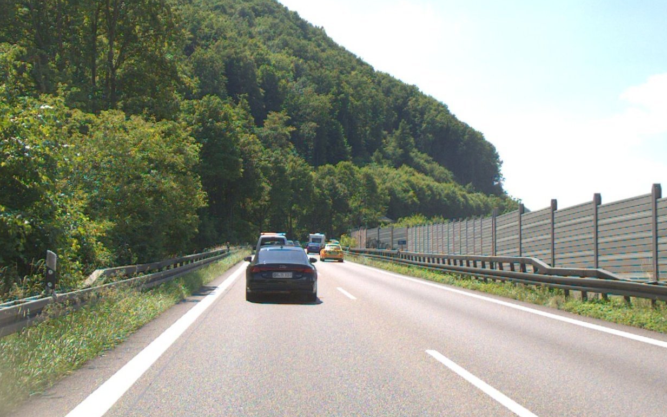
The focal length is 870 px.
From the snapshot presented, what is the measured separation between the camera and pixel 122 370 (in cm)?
1013

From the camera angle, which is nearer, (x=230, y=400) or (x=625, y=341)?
(x=230, y=400)

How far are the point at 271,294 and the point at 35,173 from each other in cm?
884

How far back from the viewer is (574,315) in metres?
19.3

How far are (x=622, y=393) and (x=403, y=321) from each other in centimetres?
839

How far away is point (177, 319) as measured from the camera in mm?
16892

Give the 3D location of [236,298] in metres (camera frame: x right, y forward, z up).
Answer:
(-2.61, 23.41, -2.32)

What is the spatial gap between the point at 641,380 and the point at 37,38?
24.9 meters

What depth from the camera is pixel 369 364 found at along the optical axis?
11.1m

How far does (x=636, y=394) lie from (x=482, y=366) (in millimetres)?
2235

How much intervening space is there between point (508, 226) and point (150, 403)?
2952 cm

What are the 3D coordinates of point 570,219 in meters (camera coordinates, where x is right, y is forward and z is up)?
(7.65, 28.68, -0.34)

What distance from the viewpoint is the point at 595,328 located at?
54.4 feet

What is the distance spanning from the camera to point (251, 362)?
11.1 m

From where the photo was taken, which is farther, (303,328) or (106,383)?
(303,328)

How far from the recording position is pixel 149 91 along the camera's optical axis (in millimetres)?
31078

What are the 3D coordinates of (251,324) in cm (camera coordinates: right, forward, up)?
(-153, 1613, -205)

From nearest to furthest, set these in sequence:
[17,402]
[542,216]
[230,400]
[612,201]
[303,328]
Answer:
[17,402]
[230,400]
[303,328]
[612,201]
[542,216]

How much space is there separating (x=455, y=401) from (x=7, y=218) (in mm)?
8103

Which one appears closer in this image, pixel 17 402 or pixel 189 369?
pixel 17 402

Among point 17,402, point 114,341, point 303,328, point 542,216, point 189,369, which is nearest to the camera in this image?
point 17,402

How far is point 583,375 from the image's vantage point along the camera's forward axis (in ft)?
34.4

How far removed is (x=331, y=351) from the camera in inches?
485
